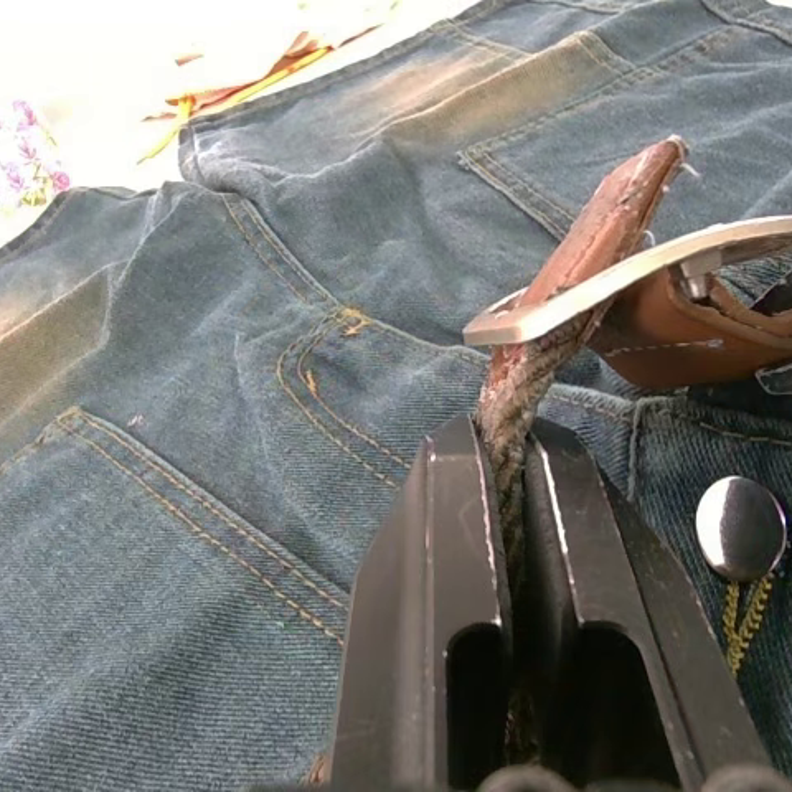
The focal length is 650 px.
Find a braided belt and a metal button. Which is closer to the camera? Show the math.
Braided belt: pixel (504, 396), depth ~ 7.7 cm
Metal button: pixel (740, 530), depth ~ 10.0 cm
Compare the depths: 7.7 < 10.0
Answer: braided belt
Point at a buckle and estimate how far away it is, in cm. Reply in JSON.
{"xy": [641, 273], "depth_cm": 8.0}
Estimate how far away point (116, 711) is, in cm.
13.7
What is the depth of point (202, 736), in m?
0.129
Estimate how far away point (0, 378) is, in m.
0.246
